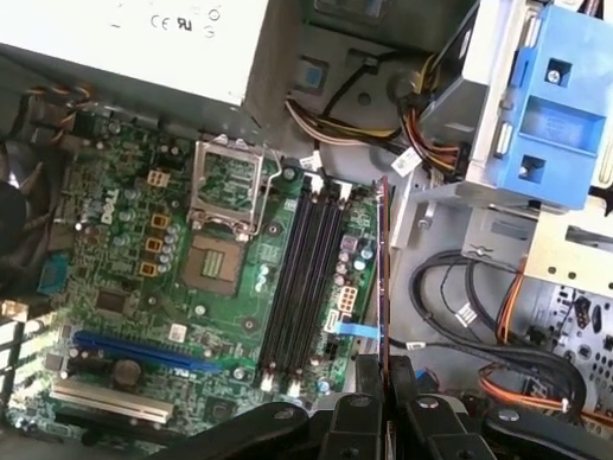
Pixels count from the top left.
1. Tell me the actual length of the blue drive bracket near (561, 87). [centimeters]
It's about 8.2 cm long.
2. how wide the blue drive bracket near (561, 87) is in centimeters?
Close to 4.5 cm.
3. ok so the blue drive bracket near (561, 87) and the motherboard near (209, 267), which one is further away from the camera in this shot
The motherboard is further away.
